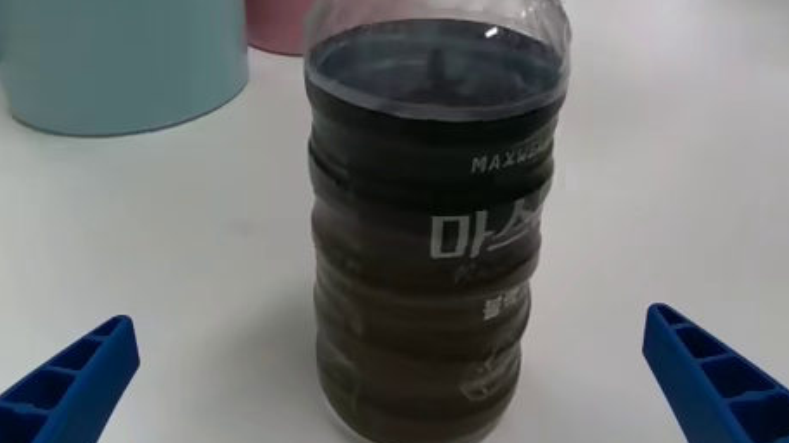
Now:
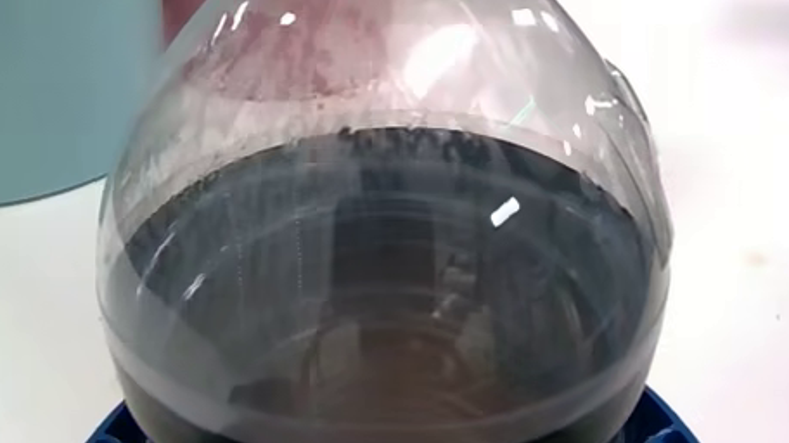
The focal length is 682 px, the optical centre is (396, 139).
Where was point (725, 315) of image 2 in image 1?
[676, 194]
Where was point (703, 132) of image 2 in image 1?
[680, 76]
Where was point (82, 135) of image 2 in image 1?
[190, 84]
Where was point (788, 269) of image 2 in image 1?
[731, 165]
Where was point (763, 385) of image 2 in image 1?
[698, 233]
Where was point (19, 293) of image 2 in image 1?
[159, 188]
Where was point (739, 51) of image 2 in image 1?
[723, 15]
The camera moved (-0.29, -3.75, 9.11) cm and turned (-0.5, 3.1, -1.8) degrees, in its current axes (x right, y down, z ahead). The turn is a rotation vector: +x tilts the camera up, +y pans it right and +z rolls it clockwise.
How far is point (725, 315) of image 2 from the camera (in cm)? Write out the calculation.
Match in image 1: (676, 194)
Lens distortion: small
Without the rotation = (676, 194) rotated by (0.5, -3.1, 1.8) degrees = (632, 195)
Disparity in y = 195 - 315 = -120 px
Pixels from centre = 195 - 139 = 56 px
Depth = (focal length * move down - pixels from centre * move ahead) / disparity = (682 * (-3.75) - 56 * 9.11) / (-120) = (-2557.5 - 510.16) / (-120) = -3067.66 / (-120) = 25.6 cm
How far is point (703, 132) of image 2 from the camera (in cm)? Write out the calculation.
Match in image 1: (680, 76)
Lens distortion: small
Without the rotation = (680, 76) rotated by (0.5, -3.1, 1.8) degrees = (640, 80)
Disparity in x = 640 - 703 = -63 px
Pixels from centre = 640 - 396 = 244 px
Depth = (focal length * move right - pixels from centre * move ahead) / disparity = (682 * (-0.29) - 244 * 9.11) / (-63) = (-197.78 - 2222.84) / (-63) = -2420.62 / (-63) = 38.4 cm
